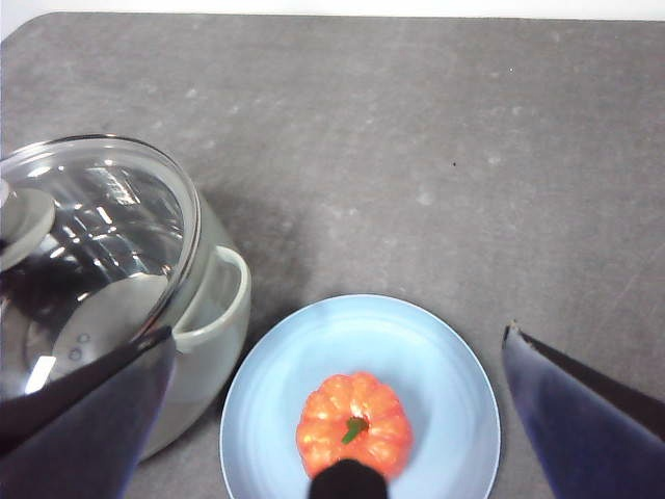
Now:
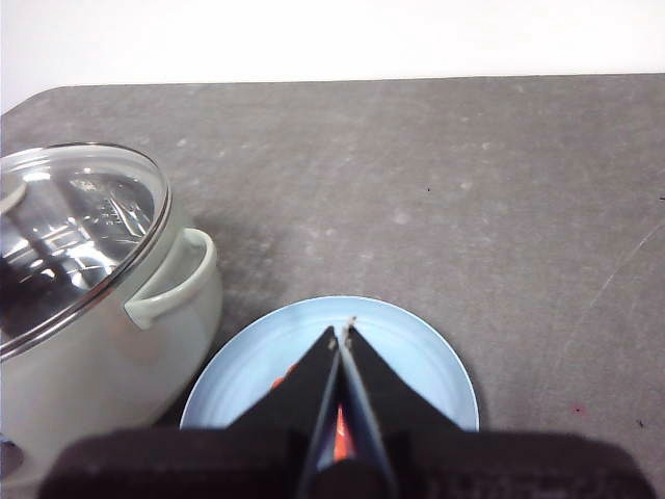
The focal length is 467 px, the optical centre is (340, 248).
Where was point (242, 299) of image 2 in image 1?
[268, 288]
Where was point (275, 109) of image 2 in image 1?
[289, 53]
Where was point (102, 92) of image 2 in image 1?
[99, 21]
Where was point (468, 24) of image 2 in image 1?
out of view
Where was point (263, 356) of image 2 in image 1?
[292, 350]
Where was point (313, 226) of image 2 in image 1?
[335, 204]
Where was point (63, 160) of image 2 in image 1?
[80, 150]
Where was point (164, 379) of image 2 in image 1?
[205, 386]
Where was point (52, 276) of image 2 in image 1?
[80, 263]
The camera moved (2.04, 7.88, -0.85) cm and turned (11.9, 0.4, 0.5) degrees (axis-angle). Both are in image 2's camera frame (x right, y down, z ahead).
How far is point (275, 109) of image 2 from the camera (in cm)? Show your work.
Match in image 1: (289, 53)
Lens distortion: small
Without the rotation = (289, 53) rotated by (-11.9, -0.4, -0.5) degrees = (288, 160)
Parallax in y = 160 - 109 = 51 px
Pixels from centre = 160 - 248 = -88 px
Depth = (focal length * move down - pixels from centre * move ahead) / parallax = (467 * 7.88 - (-88) * (-0.85)) / 51 = (3679.96 - 74.8) / 51 = 3605.16 / 51 = 70.7 cm
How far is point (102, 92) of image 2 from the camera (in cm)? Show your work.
Match in image 1: (99, 21)
Lens distortion: small
Without the rotation = (99, 21) rotated by (-11.9, -0.4, -0.5) degrees = (111, 133)
Parallax in y = 133 - 92 = 41 px
Pixels from centre = 133 - 248 = -115 px
Depth = (focal length * move down - pixels from centre * move ahead) / parallax = (467 * 7.88 - (-115) * (-0.85)) / 41 = (3679.96 - 97.75) / 41 = 3582.21 / 41 = 87.4 cm
